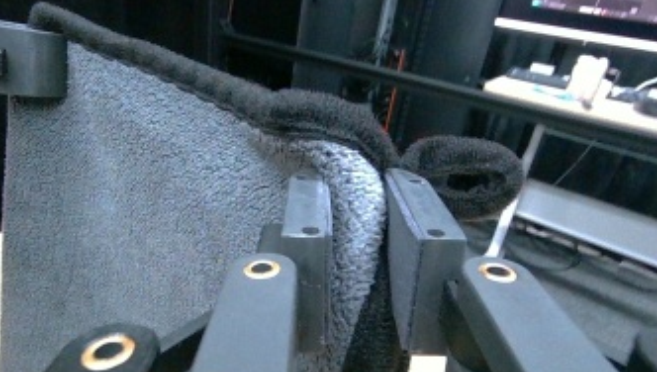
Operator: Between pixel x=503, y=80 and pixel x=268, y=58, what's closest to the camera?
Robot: Pixel x=503, y=80.
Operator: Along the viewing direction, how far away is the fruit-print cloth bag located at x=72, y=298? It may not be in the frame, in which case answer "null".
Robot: null
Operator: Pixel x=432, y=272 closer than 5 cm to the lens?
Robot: No.
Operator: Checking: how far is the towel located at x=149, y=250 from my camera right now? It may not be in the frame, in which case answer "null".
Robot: 14.7 cm.
